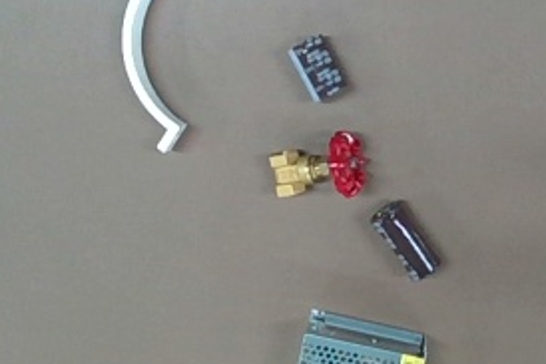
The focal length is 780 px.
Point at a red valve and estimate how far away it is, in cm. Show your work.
Pixel: (347, 160)
Edge pixels: (347, 132), (347, 195)
Span in pixels = 195 - 132 = 63 px
Physical span ≈ 4.9 cm
Depth = focal length * physical span / span in pixels = 780 * 4.9 / 63 = 60.7 cm
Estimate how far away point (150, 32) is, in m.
0.624
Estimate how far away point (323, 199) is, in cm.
63.7
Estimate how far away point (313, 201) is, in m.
0.638
